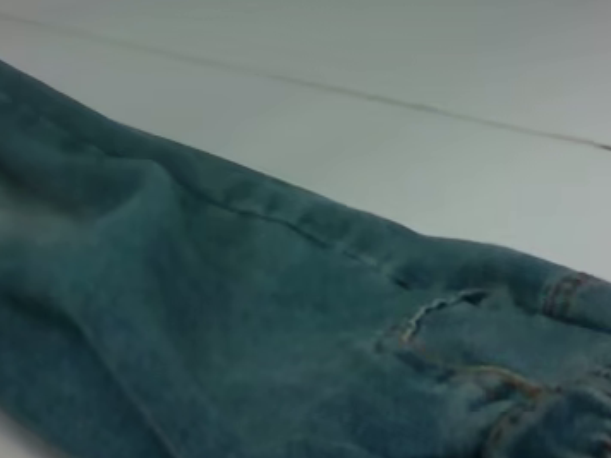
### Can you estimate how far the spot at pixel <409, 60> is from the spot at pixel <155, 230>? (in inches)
12

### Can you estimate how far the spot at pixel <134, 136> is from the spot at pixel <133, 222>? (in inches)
4

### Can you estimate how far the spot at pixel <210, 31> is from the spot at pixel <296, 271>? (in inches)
16

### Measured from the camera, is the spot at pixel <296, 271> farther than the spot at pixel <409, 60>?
no

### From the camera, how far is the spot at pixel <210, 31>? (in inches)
29

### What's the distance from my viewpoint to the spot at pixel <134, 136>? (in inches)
19

